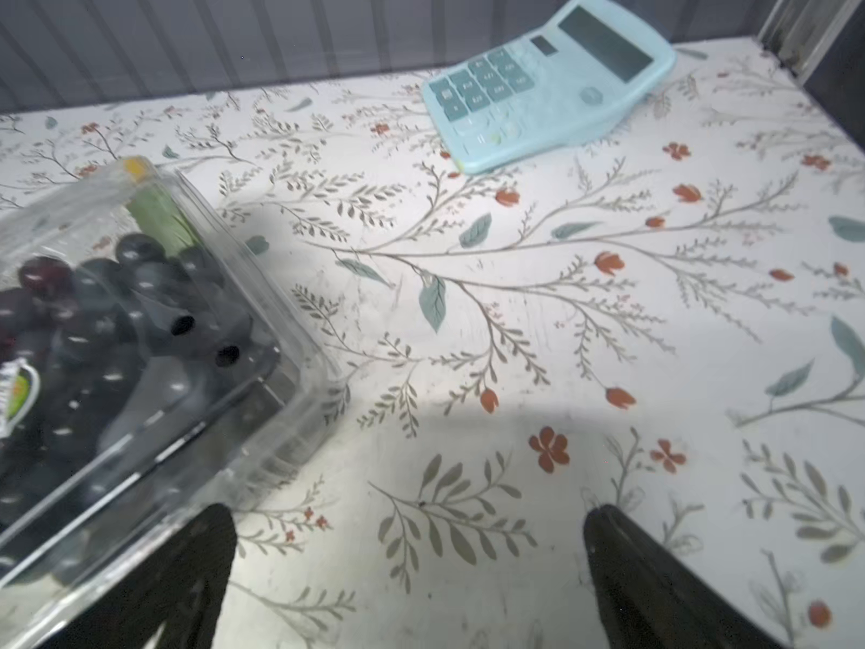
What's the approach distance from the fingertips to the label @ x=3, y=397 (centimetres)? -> 2.4 centimetres
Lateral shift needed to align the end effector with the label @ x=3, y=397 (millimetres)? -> 125 millimetres left
